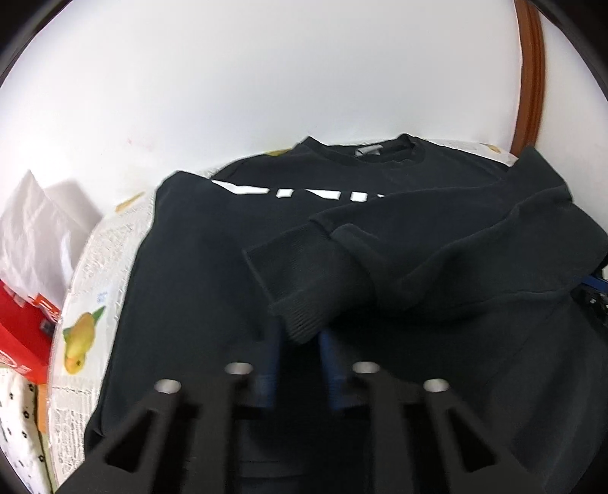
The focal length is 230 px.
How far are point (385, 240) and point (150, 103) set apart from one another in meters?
0.338

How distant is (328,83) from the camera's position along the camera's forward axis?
25.2 cm

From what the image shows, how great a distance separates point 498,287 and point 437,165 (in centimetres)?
19.2

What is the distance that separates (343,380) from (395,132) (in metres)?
0.395

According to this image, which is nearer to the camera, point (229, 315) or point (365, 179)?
point (229, 315)

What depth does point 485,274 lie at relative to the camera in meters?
0.126

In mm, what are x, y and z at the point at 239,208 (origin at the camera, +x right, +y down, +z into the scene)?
(-52, -47, 190)

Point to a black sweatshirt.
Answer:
[197,274]

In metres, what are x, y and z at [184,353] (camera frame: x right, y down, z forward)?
(-0.066, 0.051, 0.114)

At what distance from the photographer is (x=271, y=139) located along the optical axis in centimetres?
30.6

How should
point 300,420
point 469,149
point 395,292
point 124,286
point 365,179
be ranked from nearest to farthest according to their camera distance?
point 300,420 → point 395,292 → point 124,286 → point 365,179 → point 469,149

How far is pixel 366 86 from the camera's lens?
0.259 metres

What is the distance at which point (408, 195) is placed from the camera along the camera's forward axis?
18.6cm

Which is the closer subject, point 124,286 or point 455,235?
point 455,235

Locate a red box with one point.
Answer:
[18,342]

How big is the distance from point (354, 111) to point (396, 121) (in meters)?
0.081

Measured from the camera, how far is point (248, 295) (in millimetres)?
137

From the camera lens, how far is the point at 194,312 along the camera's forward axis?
130 mm

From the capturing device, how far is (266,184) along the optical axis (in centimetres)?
22.8
